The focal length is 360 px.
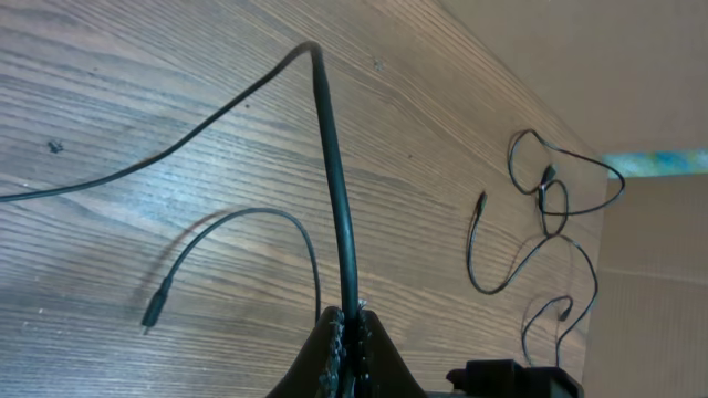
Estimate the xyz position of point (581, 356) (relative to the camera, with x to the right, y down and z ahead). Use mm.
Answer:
(474, 329, 745)

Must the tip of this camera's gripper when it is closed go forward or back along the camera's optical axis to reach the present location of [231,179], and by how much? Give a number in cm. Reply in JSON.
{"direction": "forward", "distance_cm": 23.1}

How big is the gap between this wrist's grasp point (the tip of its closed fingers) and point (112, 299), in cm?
25.9

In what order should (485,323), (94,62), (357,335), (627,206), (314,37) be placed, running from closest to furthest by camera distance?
(357,335) < (94,62) < (314,37) < (485,323) < (627,206)

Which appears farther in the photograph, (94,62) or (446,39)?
(446,39)

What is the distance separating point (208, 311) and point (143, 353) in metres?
0.06

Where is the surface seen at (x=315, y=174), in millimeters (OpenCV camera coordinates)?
(-41, -27, 378)

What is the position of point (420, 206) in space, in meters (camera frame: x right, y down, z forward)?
(0.086, 0.009, 0.470)

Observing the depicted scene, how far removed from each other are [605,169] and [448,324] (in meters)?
0.61

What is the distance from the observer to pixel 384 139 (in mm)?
434

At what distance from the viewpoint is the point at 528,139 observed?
24.75 inches

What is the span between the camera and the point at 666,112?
597 millimetres

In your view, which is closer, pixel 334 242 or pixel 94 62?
pixel 94 62

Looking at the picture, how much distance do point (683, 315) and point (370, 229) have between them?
0.66 meters

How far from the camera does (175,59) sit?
0.30 meters

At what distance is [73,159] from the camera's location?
0.26 m

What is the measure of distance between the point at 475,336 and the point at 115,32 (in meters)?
0.56

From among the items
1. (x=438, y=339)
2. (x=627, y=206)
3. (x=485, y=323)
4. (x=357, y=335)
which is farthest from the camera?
(x=627, y=206)

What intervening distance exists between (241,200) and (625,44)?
542mm

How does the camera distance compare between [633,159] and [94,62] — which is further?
[633,159]

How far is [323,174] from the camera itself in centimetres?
38.4

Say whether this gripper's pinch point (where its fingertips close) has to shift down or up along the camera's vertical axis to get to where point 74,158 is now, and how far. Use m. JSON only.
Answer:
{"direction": "up", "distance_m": 0.064}

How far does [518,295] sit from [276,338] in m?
0.43

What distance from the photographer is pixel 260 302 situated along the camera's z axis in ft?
1.12

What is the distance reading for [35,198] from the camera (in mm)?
247

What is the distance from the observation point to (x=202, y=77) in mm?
313

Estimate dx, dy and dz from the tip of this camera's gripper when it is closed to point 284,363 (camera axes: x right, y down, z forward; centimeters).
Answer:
(-6.9, 12.9, 26.0)
